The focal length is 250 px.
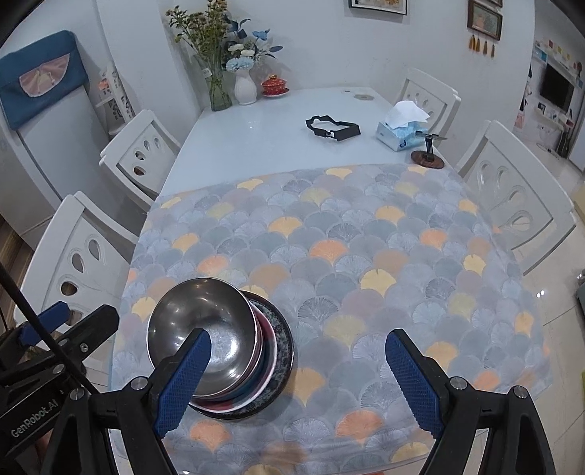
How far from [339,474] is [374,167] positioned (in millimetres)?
569

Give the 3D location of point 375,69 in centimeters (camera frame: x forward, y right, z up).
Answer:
(90.7, 37.7, 80.5)

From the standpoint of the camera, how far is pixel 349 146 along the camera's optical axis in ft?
2.017

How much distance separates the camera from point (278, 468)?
0.200 meters

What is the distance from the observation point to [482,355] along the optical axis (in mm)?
245

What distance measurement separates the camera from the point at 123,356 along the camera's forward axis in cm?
29.8

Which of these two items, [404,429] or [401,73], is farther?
[401,73]

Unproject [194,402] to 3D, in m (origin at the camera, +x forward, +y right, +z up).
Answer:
(0.193, -0.102, -0.164)

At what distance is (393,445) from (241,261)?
0.358 metres

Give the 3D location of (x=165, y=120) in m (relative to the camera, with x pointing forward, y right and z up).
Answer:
(0.840, -0.522, 0.504)

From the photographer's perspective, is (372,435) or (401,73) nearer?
(372,435)

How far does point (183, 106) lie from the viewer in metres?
0.819

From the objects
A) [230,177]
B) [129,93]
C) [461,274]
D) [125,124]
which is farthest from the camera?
[125,124]

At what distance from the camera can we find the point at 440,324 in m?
0.290

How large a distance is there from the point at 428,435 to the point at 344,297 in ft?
0.774

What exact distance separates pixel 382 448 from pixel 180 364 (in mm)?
285

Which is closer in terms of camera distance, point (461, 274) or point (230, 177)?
point (461, 274)

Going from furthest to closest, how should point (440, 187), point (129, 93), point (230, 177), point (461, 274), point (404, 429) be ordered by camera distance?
point (129, 93)
point (230, 177)
point (440, 187)
point (461, 274)
point (404, 429)

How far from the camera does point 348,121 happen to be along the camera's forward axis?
0.724 meters

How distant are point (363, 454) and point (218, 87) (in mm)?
1187

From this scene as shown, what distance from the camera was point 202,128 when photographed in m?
0.823

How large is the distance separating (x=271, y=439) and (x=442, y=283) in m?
0.334

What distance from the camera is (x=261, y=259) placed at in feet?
1.295
